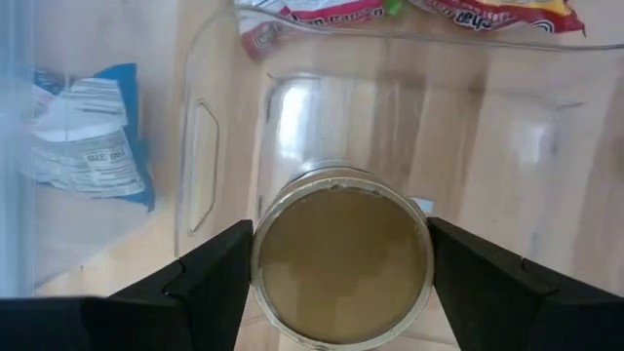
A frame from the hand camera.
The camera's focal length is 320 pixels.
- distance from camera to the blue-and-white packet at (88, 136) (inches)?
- Somewhere near 9.1 inches.
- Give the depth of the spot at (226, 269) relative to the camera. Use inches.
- Approximately 3.0 inches.
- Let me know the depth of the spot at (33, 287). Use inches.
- It's about 12.5 inches away.
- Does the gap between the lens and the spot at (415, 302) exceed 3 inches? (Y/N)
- Y.
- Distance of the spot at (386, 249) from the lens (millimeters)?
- Depth: 106 millimeters.
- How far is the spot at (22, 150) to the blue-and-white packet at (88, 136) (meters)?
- 0.058 meters
